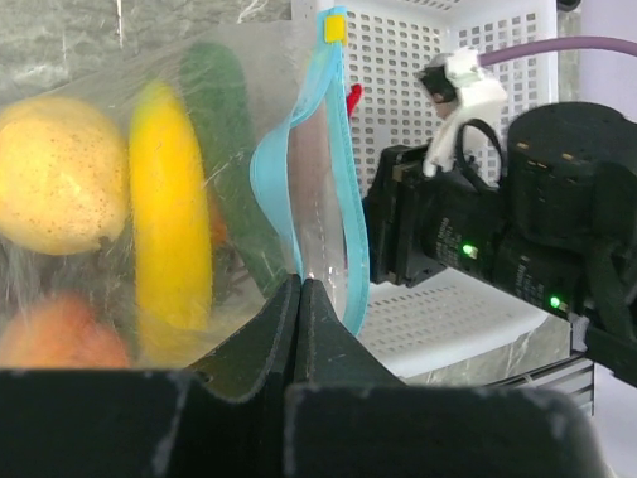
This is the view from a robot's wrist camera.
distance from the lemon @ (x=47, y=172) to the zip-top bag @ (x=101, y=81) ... 13.2 cm.
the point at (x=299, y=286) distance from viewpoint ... 13.6 cm.
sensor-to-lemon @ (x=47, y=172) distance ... 23.2 cm.
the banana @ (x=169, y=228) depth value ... 23.9 cm.
